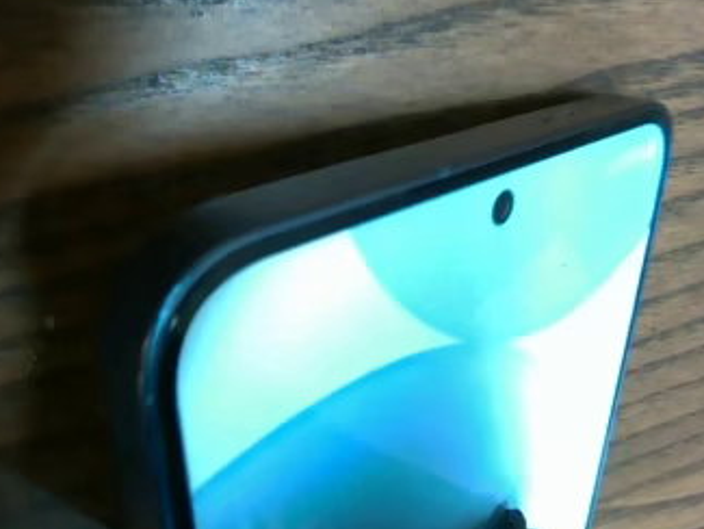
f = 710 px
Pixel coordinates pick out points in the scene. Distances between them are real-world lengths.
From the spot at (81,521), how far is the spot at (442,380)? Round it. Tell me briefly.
Close to 2 in.
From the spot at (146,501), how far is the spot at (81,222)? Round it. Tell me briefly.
Close to 1 in.
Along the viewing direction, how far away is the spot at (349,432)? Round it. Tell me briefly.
The camera is 3 in from the spot at (349,432).
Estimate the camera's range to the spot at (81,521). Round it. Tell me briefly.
Approximately 3 in.
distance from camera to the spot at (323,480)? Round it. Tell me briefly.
It's roughly 3 in from the lens.
